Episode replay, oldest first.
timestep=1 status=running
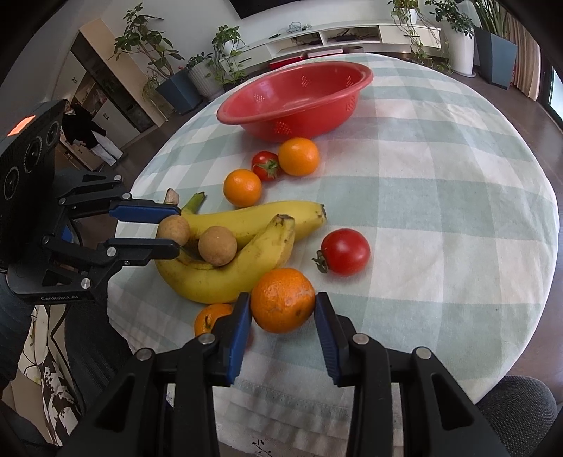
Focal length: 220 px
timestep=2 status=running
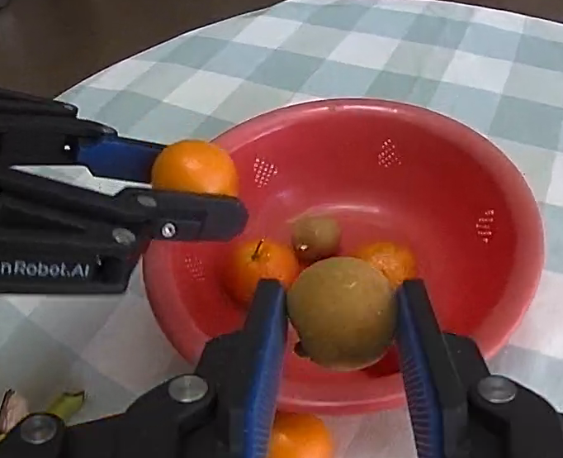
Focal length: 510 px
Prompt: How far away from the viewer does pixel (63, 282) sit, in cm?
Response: 13.1 cm

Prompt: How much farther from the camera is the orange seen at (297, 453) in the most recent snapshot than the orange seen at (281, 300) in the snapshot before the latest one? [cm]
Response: 9.6 cm

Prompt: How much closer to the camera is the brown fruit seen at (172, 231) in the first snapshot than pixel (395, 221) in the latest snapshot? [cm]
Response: 16.4 cm

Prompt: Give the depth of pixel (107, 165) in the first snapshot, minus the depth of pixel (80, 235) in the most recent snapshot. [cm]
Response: 267.3 cm

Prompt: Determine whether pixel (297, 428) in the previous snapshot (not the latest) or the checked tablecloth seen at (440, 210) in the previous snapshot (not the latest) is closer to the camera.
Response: Pixel (297, 428) in the previous snapshot (not the latest)

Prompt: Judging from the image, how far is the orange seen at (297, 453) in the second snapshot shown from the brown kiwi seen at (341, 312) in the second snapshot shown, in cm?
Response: 11.5 cm

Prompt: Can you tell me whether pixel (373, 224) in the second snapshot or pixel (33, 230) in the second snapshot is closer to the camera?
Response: Pixel (33, 230) in the second snapshot

